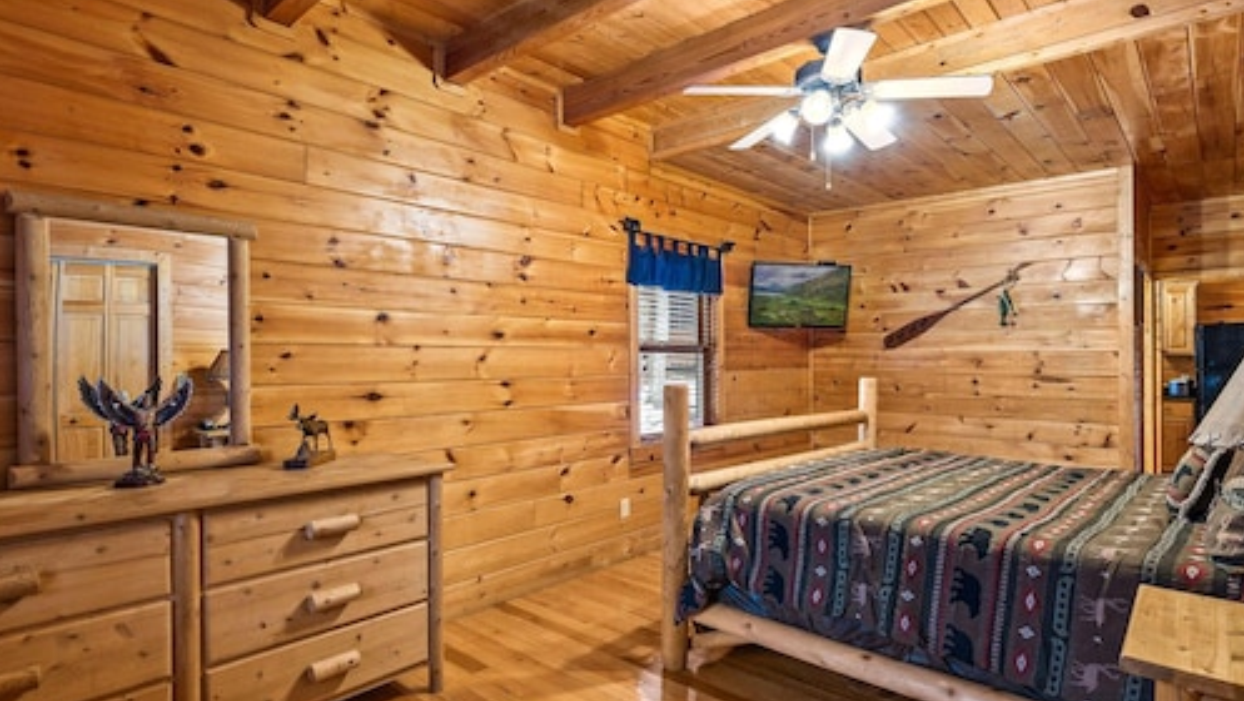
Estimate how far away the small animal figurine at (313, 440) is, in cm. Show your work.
Endpoints: (297, 403), (297, 469)
Actual size ≈ 25.3 cm
Apparent size = 469 - 403 = 66 px
Focal length ≈ 660 px
Depth = focal length × actual size / apparent size = 660 × 25.3 / 66 = 253.0 cm
